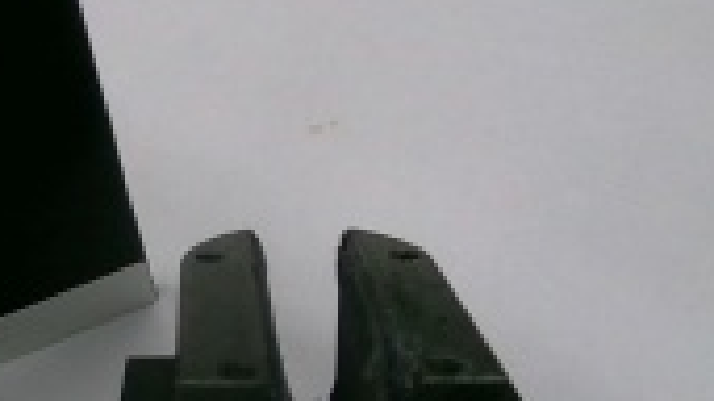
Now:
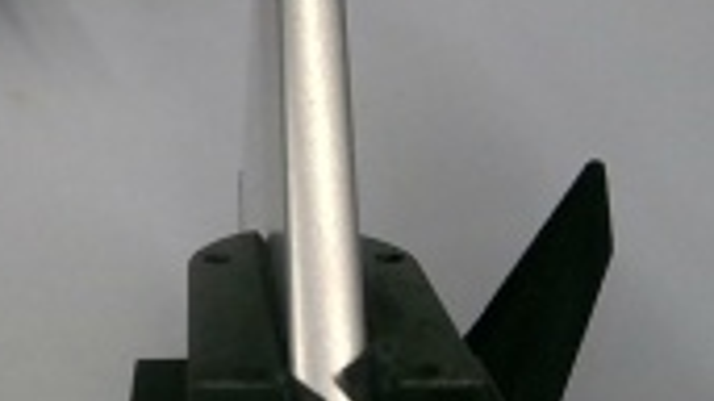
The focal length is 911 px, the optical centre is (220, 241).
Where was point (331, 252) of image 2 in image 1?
moved
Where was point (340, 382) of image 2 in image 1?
moved
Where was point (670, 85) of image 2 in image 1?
out of view
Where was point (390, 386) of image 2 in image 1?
on the gripper
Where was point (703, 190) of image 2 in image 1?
out of view
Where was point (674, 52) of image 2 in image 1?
out of view
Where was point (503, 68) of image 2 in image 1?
out of view
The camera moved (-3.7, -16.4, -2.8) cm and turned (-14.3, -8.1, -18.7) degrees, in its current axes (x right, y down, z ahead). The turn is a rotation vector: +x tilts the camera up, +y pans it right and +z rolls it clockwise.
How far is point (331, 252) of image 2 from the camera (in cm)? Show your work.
Same point in image 1: it moved, so can't triangulate
Estimated depth ≈ 8.4 cm
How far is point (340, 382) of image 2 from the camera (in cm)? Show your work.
Same point in image 1: it moved, so can't triangulate
Estimated depth ≈ 8.0 cm
